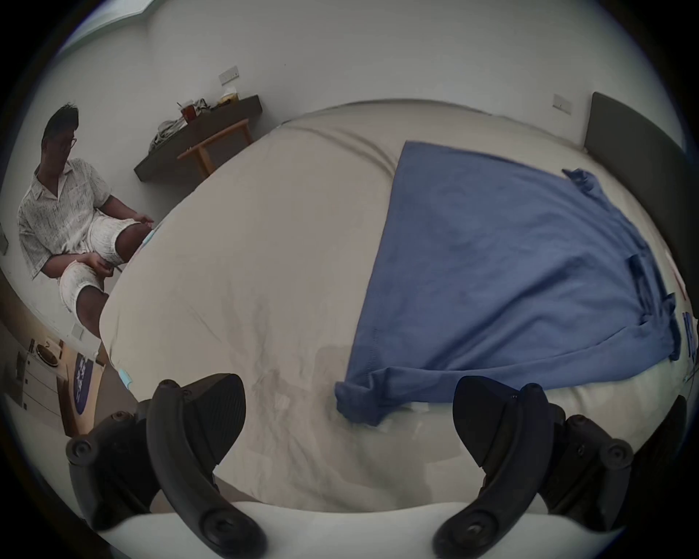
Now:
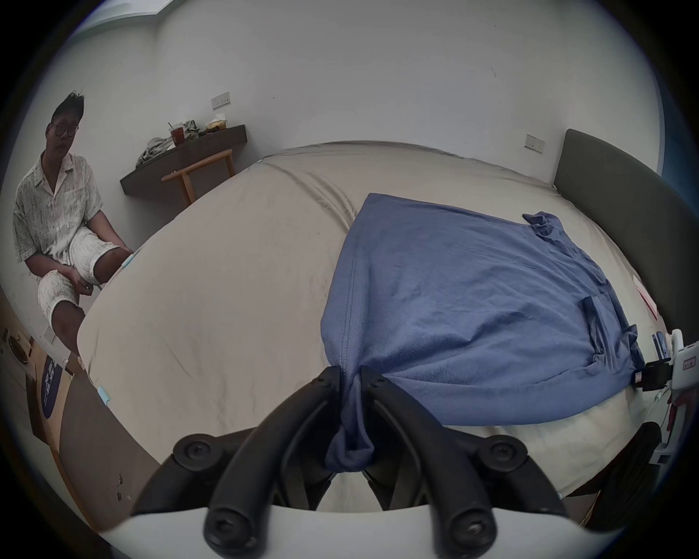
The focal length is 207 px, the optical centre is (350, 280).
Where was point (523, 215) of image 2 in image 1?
[563, 170]
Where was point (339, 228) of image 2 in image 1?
[383, 173]
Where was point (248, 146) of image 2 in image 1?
[264, 115]
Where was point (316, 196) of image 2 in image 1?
[348, 147]
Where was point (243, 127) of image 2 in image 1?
[256, 97]
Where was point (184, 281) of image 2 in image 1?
[211, 241]
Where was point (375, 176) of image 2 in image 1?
[406, 127]
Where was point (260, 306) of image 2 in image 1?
[303, 252]
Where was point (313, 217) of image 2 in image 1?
[350, 164]
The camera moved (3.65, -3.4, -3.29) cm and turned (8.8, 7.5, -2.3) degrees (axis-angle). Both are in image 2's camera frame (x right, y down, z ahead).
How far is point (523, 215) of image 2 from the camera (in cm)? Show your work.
Same point in image 1: (563, 170)
Lens distortion: too large to triangulate
Depth ≈ 45.9 cm
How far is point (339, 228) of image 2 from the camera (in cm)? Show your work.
Same point in image 1: (383, 173)
Lens distortion: too large to triangulate
Depth ≈ 38.9 cm
